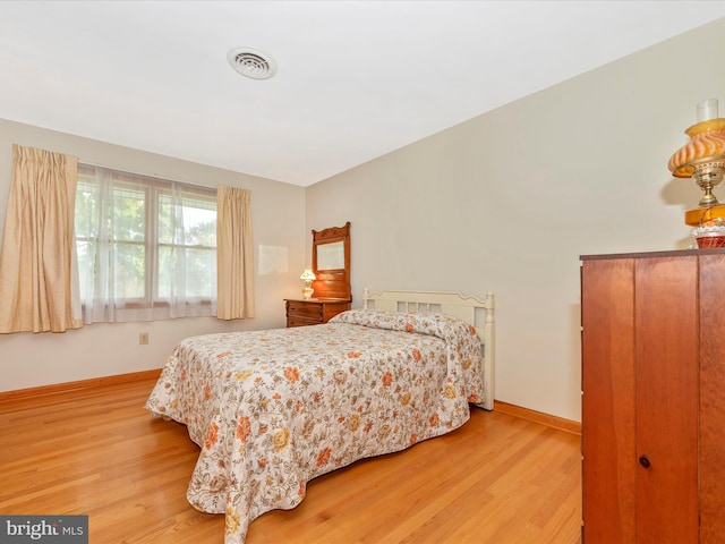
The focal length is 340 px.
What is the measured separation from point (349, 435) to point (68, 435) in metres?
1.86

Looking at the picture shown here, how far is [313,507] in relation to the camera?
4.89ft

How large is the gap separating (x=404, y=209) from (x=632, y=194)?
5.69 feet

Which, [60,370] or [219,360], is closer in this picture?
[219,360]

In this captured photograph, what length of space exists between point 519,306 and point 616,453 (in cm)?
139

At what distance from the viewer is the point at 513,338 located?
2.46 metres

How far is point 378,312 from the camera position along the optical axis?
288 centimetres

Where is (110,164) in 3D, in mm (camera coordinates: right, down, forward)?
(-2382, -1012, 3176)

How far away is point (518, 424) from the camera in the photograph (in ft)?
7.58

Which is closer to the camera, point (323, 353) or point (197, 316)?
point (323, 353)

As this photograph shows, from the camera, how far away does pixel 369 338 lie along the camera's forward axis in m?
2.30

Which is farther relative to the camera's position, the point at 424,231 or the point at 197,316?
the point at 197,316

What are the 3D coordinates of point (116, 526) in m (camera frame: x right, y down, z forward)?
(-0.99, 1.02, 1.35)

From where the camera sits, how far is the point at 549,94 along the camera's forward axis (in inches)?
90.0

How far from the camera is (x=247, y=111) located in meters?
2.59

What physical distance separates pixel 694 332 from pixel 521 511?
1.03 m

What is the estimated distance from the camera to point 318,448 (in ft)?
5.30

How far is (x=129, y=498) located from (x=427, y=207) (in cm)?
274

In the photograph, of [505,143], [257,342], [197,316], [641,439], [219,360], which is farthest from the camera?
[197,316]

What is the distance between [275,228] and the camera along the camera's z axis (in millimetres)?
4297

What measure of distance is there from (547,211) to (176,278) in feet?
11.4

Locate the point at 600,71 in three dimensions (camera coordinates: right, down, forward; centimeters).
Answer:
(147, -123, 207)

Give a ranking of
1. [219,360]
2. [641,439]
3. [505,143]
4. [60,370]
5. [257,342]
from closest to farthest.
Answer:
1. [641,439]
2. [219,360]
3. [257,342]
4. [505,143]
5. [60,370]
